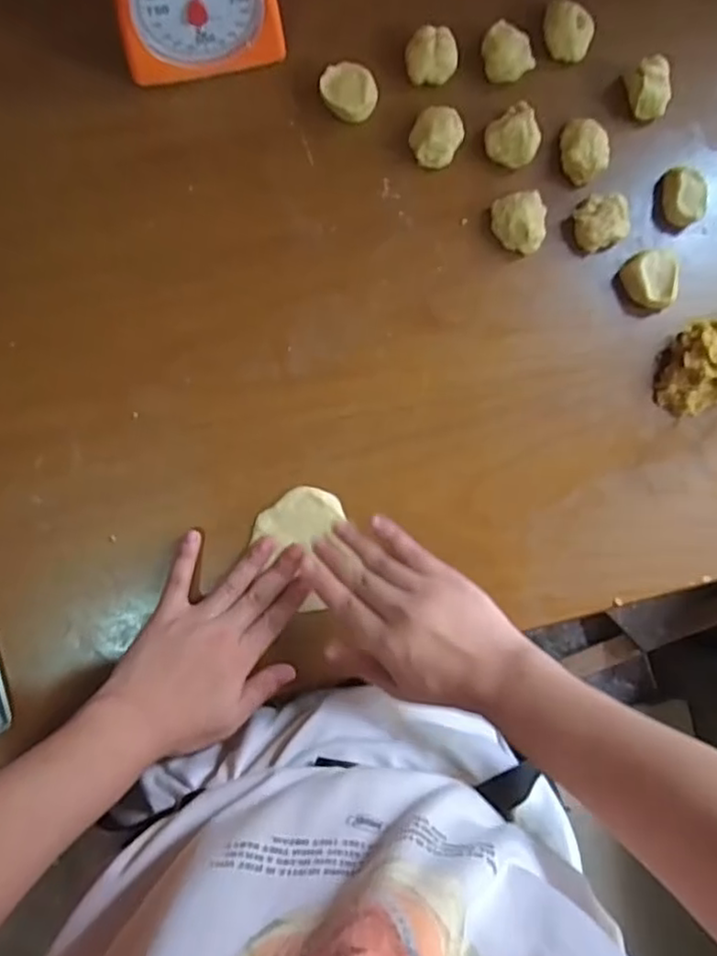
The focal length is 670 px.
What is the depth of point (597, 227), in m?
0.543
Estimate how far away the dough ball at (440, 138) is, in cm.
54.1
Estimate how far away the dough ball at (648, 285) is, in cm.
55.7
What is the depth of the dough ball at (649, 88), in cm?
55.9
